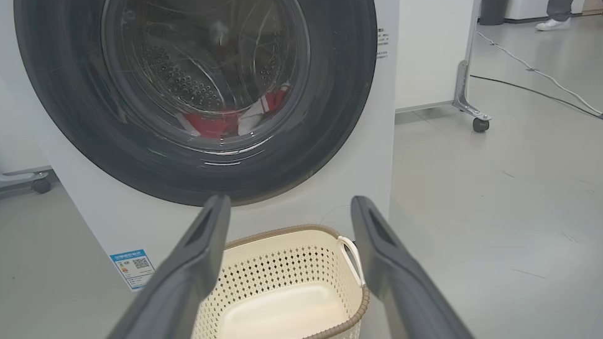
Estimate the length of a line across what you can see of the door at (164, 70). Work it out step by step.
True size ≈ 47.0 cm
Edges: (26, 70), (373, 70)
Size in pixels = 373 - 26 = 347 px
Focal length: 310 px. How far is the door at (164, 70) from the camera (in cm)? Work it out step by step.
Distance from the camera = focal length * true size / size in pixels = 310 * 47.0 / 347 = 42.0 cm
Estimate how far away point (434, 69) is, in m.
1.129
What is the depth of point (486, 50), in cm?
211.1
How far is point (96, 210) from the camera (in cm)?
53.1
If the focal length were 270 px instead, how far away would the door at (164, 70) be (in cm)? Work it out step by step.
Distance from the camera = focal length * true size / size in pixels = 270 * 47.0 / 347 = 36.6 cm
